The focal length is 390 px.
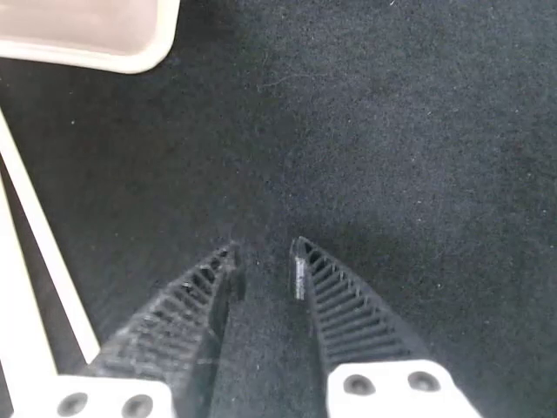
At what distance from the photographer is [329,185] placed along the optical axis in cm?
16.0

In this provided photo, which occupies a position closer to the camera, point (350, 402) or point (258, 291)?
point (350, 402)

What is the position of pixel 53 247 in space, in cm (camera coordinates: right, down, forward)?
(-8.5, 1.7, 15.4)

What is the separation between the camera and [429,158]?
0.533 feet

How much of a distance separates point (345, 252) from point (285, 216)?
2.8cm

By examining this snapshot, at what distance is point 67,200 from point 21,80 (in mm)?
56

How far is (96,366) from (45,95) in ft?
0.420

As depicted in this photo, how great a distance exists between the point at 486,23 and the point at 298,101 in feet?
0.295

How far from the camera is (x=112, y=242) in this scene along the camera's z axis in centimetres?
15.6

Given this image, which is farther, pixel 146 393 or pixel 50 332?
pixel 50 332

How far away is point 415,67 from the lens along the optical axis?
6.65 inches

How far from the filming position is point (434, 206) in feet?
0.523

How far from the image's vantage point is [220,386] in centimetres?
14.8

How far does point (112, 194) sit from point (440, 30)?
155mm

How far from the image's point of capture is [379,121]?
0.165 metres

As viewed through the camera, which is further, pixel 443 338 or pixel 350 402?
pixel 443 338

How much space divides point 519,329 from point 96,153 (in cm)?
18.0

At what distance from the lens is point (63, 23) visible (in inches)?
6.54

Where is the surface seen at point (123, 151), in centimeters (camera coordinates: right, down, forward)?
(-6.2, -2.2, 16.2)

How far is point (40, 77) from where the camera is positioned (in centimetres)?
16.6

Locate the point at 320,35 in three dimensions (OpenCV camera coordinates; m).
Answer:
(0.020, -0.073, 0.171)
